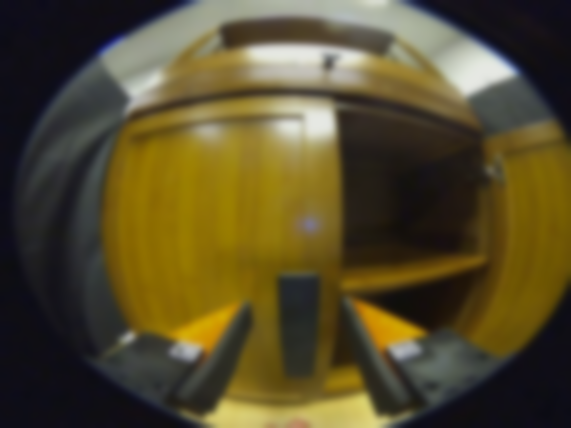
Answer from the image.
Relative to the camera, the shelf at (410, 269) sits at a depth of 201 mm.
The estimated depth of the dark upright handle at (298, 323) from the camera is 129 mm.
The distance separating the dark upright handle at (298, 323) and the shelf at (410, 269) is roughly 172 mm.
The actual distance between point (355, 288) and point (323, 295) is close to 36 mm.
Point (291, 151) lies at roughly 169 mm from the camera.
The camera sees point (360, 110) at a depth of 180 mm.
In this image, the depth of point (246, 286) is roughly 163 mm.
